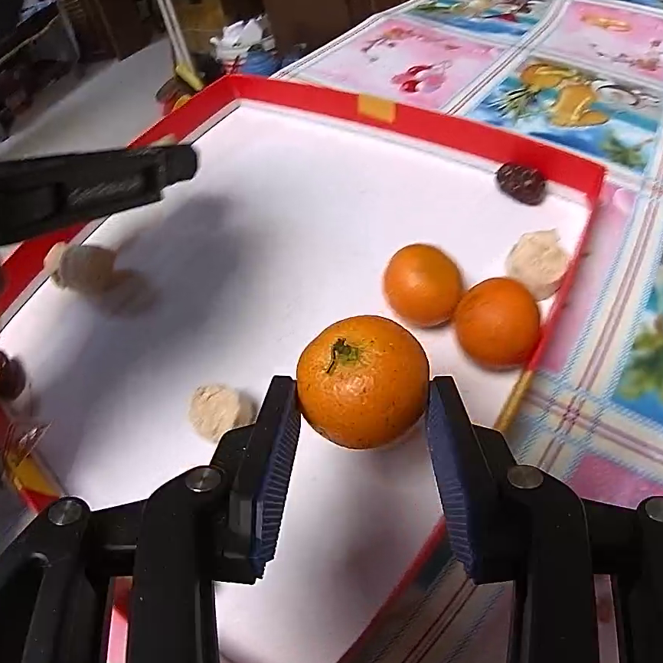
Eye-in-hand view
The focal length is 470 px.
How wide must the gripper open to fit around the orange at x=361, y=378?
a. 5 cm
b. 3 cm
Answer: b
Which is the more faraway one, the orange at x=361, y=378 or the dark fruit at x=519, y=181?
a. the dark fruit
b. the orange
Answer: a
